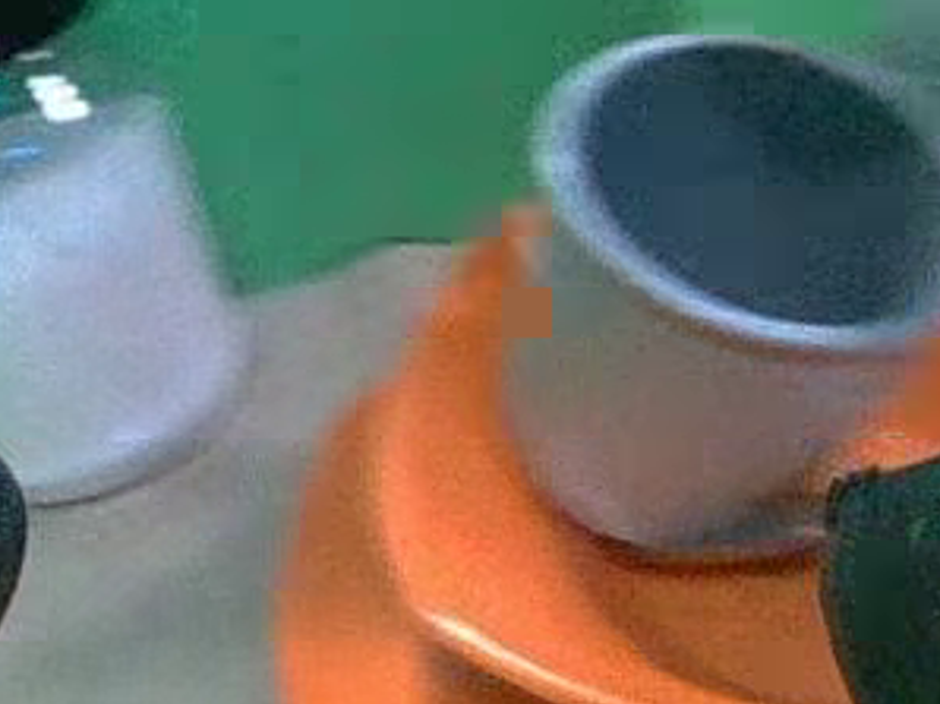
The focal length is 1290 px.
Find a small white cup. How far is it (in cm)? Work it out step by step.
Position in the image: (780, 216)
Edges: (731, 554), (794, 49)
Apparent size = sqrt((794 - 731)^2 + (554 - 49)^2) = 509 px
Real size: about 10.1 cm
Distance from the camera = focal length * real size / apparent size = 1290 * 10.1 / 509 = 25.6 cm
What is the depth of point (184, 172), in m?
0.381
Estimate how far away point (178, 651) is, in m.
0.314
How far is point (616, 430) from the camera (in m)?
0.244
